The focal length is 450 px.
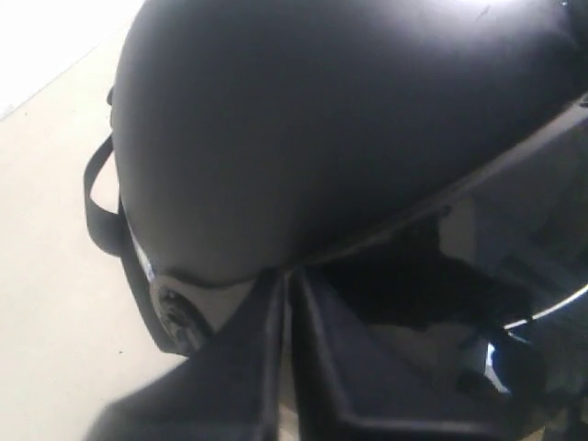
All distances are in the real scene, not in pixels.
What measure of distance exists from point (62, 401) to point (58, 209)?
0.665 ft

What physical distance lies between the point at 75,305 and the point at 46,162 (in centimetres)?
18.3

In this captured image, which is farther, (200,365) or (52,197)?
(52,197)

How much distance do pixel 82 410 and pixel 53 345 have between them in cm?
6.8

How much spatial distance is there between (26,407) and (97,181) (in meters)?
0.235

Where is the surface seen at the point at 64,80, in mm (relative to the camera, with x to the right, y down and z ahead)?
(-295, -155, 591)

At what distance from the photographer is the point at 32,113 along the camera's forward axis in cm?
56.5

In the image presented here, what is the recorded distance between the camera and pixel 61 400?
0.416m

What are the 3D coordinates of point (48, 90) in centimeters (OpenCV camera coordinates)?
(-31.2, -14.0, 58.3)

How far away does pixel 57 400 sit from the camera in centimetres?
41.5

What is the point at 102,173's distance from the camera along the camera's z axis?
0.525 metres

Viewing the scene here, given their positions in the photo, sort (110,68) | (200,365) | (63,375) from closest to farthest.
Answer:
(200,365), (63,375), (110,68)

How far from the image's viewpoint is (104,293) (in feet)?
1.527

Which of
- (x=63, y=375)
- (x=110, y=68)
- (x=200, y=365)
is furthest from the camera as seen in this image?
(x=110, y=68)

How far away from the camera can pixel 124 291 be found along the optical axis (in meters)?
0.466

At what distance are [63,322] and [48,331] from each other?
0.015m

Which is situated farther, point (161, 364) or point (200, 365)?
point (161, 364)

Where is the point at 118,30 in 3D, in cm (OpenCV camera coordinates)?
(-24.0, -23.4, 63.0)

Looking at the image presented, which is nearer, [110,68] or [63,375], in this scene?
[63,375]

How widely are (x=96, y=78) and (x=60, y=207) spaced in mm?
189

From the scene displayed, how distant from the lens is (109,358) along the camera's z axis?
43.6cm

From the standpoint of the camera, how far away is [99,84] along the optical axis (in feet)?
1.943

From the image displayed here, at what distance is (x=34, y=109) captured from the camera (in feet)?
1.862
